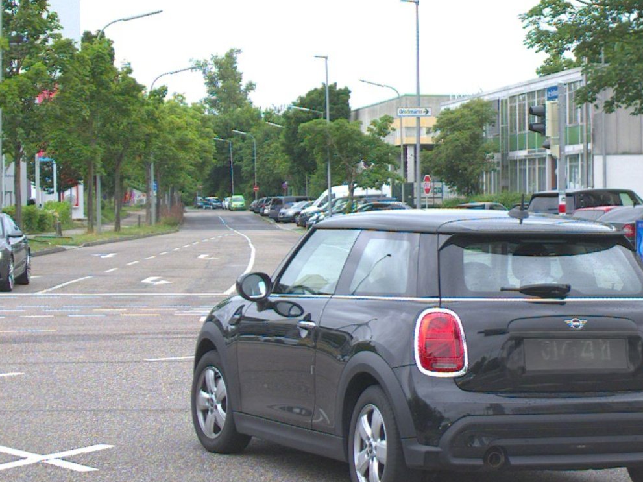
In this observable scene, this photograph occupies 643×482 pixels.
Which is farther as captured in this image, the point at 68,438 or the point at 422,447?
the point at 68,438

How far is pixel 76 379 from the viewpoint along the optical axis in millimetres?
17375

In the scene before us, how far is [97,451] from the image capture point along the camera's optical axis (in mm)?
12886

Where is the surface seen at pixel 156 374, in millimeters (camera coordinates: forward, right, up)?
(17924, -1335, -1071)

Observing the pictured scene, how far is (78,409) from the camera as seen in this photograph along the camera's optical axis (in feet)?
50.2

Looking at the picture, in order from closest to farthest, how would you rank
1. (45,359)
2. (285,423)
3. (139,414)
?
1. (285,423)
2. (139,414)
3. (45,359)

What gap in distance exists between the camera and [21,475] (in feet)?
38.8

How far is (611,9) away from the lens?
44.8m

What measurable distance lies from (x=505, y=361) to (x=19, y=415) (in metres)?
5.55

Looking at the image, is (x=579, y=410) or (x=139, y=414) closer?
(x=579, y=410)

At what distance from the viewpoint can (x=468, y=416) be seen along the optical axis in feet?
32.5

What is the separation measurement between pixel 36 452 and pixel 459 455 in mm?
3767

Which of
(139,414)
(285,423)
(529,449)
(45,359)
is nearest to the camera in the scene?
(529,449)

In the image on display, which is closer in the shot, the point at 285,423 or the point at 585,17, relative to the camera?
the point at 285,423

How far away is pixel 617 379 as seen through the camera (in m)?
9.93

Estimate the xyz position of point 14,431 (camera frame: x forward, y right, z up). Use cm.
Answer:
(1389, -192, -118)

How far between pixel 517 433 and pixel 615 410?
1.67 ft

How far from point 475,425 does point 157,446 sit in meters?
3.85

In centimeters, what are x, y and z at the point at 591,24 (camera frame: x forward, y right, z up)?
(4552, 552, 438)

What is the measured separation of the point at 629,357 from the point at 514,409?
25.5 inches

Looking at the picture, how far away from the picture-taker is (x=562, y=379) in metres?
10.0

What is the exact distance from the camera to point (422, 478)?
1008 cm

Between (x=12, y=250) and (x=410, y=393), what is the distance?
28.7m
